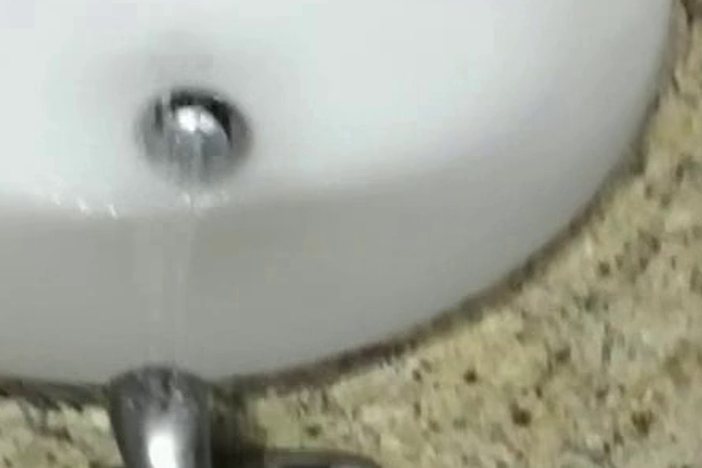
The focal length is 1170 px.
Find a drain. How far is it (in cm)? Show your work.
Pixel: (195, 134)
Endpoints: (152, 104), (237, 165)
Apparent size = √((237 − 152)² + (165 − 104)²) = 105 px
Actual size ≈ 3.8 cm
Distance from the camera = focal length × actual size ÷ apparent size = 1170 × 3.8 ÷ 105 = 42.3 cm
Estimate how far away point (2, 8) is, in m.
0.400
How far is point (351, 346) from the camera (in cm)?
52.3
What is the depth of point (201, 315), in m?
0.506
